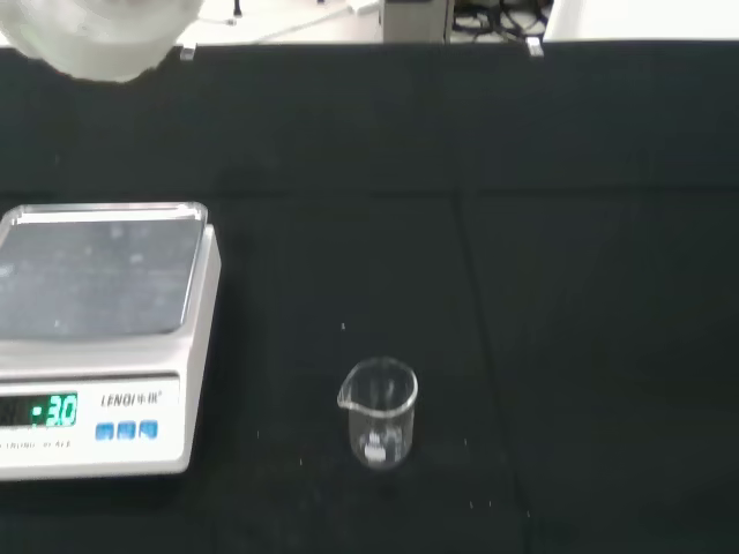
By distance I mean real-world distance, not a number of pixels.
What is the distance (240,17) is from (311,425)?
208.1 cm

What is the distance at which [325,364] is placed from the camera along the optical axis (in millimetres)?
632

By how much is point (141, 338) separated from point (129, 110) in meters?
0.44

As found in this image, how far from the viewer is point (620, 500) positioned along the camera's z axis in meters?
0.55

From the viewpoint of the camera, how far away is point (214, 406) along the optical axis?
0.60 m

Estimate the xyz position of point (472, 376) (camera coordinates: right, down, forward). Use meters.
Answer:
(0.089, 0.088, 0.625)

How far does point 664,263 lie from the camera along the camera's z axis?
73.0cm

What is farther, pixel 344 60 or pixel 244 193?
pixel 344 60

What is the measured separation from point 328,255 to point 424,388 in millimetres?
188

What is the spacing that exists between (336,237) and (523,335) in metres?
0.22

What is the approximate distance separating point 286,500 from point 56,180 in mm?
481

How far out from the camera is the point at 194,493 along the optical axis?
1.786 feet

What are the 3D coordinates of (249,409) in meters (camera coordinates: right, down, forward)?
(-0.104, 0.111, 0.597)

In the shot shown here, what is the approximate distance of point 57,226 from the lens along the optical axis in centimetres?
64.5

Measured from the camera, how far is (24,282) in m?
0.60

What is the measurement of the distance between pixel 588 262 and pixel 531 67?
0.39 metres

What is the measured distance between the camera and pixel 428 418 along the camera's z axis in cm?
59.5

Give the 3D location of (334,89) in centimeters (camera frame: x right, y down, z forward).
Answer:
(-5.2, -25.4, 94.9)

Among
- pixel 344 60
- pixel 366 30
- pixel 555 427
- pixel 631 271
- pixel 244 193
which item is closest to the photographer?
pixel 555 427

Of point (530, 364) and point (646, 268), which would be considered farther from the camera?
point (646, 268)

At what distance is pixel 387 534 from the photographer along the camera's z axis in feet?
1.72

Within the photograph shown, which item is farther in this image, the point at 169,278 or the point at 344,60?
the point at 344,60

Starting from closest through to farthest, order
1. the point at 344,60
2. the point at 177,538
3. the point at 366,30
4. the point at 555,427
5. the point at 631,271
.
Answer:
the point at 177,538, the point at 555,427, the point at 631,271, the point at 344,60, the point at 366,30
